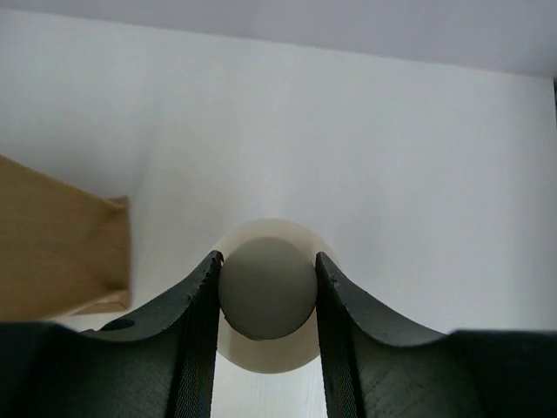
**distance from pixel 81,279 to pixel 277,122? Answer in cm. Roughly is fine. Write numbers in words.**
thirty-two centimetres

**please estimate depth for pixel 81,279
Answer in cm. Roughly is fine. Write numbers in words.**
thirty-six centimetres

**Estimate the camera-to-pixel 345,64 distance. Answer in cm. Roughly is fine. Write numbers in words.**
fifty-two centimetres

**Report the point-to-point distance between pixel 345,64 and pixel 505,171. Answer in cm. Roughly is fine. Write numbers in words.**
twenty-eight centimetres

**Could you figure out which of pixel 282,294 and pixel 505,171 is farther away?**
pixel 505,171

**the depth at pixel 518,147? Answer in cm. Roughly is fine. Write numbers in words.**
fifty centimetres

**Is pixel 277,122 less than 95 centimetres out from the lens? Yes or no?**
yes

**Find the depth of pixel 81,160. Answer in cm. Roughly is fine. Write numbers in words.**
forty-six centimetres

